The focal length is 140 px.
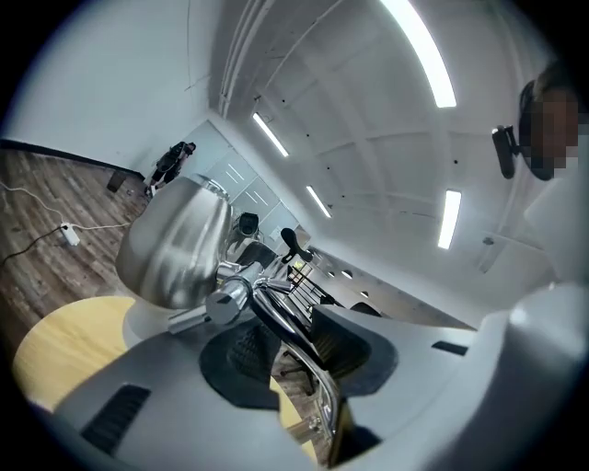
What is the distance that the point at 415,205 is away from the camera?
2528mm

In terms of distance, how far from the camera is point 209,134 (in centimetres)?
288.5

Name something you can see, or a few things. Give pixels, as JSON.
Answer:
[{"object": "thin arm rod", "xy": [281, 322]}]

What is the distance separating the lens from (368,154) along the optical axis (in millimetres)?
2498

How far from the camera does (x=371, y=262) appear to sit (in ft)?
11.234

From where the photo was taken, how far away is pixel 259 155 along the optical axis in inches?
145.77

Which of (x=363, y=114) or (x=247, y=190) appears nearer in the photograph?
(x=363, y=114)

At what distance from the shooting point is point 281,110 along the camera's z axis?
2.811 metres

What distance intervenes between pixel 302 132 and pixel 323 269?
17.368 ft

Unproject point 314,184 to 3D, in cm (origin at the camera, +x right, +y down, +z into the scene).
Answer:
(61.5, -183.3, 460.5)

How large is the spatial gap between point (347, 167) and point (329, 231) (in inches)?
98.84

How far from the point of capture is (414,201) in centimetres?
246.9

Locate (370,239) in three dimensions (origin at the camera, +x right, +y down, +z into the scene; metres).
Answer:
(2.205, 0.073, 3.855)

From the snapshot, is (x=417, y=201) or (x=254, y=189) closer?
(x=417, y=201)

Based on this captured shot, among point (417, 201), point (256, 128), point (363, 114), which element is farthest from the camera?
point (256, 128)

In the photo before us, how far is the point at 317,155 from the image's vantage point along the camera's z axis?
11.476 ft

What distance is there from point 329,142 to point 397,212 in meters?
2.413

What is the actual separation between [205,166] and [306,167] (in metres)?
2.958
